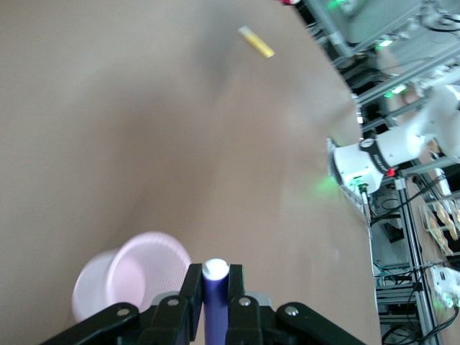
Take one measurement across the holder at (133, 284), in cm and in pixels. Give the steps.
Actual size: about 13.3 cm
Edge pixels: (72, 306), (186, 251)
Size in the image = sqrt((186 - 72)^2 + (306 - 251)^2) = 127 px
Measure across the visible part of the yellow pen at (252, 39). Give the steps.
Actual size: about 13.3 cm
Edge pixels: (240, 28), (271, 56)
Size in the image = sqrt((271 - 240)^2 + (56 - 28)^2) = 42 px
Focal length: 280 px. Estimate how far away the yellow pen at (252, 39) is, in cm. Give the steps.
Distance from the camera = focal length * actual size / size in the image = 280 * 13.3 / 42 = 88.7 cm
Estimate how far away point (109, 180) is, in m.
0.377
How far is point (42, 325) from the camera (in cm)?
27.5
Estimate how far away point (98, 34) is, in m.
0.452
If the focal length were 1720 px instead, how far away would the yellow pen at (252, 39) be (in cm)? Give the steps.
Distance from the camera = focal length * actual size / size in the image = 1720 * 13.3 / 42 = 544.7 cm
